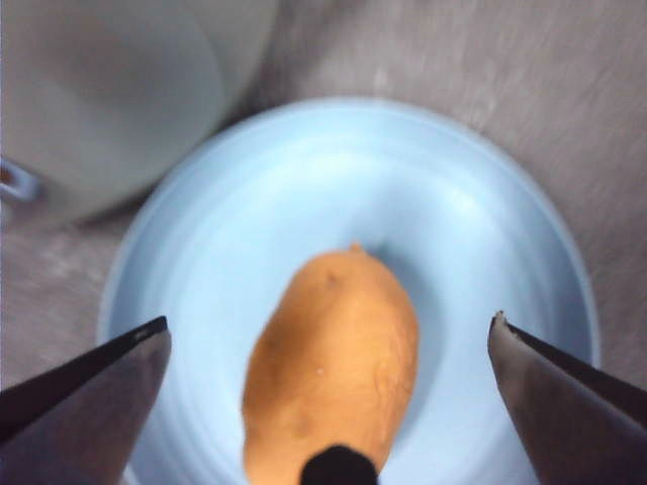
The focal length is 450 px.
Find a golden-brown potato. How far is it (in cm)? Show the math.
Location: (335, 367)
Endpoints: (249, 364), (417, 364)
Apparent size = 417 − 249 = 168 px
True size ≈ 5.9 cm
Depth = focal length × true size / apparent size = 450 × 5.9 / 168 = 15.8 cm
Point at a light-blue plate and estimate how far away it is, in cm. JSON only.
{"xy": [475, 223], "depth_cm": 20.7}
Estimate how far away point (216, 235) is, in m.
0.219
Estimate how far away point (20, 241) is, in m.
0.238
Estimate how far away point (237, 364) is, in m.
0.206
